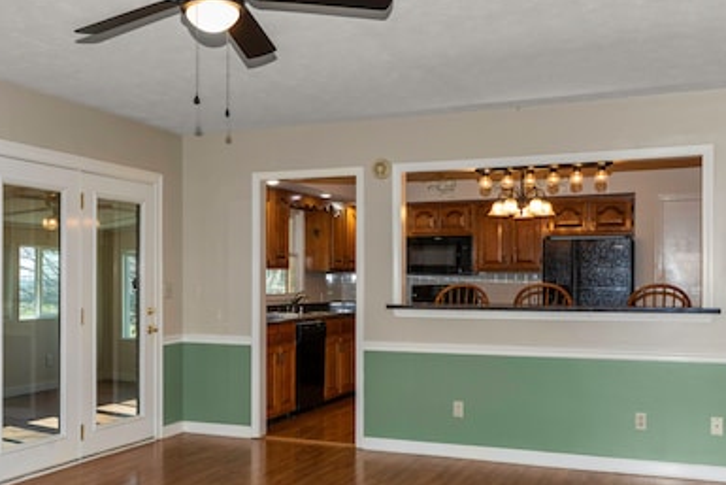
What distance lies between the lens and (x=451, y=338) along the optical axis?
5.72 metres

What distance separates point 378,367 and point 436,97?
2021mm

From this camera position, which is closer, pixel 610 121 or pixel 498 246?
pixel 610 121

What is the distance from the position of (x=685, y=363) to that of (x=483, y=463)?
4.78ft

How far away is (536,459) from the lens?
17.8 feet

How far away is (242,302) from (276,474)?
1.68m

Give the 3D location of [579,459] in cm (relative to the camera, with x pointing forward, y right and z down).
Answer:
(533, 144, 145)

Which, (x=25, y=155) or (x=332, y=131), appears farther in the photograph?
(x=332, y=131)

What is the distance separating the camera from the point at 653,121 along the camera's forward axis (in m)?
5.31

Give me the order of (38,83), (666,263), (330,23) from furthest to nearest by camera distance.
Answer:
(666,263)
(38,83)
(330,23)

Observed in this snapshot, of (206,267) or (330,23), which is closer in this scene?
(330,23)

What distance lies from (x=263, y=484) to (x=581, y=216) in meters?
5.33

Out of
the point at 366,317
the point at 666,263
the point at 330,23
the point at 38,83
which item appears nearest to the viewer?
the point at 330,23

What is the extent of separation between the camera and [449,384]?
5.68 metres

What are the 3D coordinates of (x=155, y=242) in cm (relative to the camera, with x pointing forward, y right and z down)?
(607, -164, 0)

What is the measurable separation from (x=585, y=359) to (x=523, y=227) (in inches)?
151

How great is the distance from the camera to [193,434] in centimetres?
627

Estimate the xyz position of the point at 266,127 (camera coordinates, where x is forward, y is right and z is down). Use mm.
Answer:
(6177, -763, -904)

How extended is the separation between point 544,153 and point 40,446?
3876mm

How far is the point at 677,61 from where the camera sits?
4478 mm

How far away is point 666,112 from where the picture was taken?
5.29m

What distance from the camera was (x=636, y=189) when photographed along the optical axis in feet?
28.6

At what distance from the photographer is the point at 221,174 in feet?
21.0
